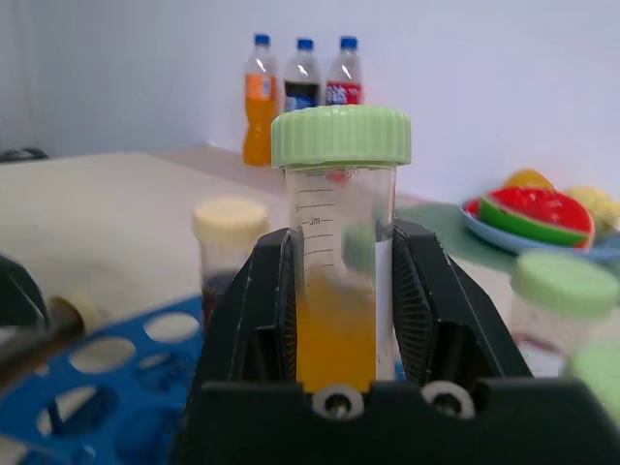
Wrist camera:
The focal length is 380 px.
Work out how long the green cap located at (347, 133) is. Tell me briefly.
A ruler laid along the green cap located at (347, 133) would read about 3.4 cm.

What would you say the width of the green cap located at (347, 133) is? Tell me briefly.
The width across the green cap located at (347, 133) works out to 1.3 cm.

